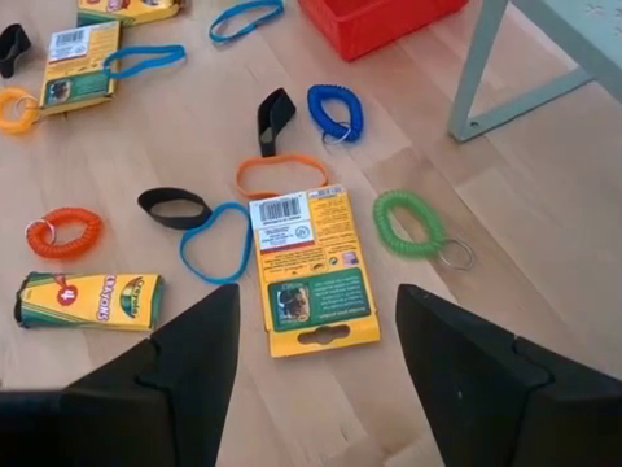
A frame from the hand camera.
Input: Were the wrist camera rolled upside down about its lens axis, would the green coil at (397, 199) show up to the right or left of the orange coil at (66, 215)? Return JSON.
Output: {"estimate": "left"}
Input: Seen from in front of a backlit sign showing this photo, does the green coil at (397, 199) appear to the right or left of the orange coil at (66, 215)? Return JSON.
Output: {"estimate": "right"}
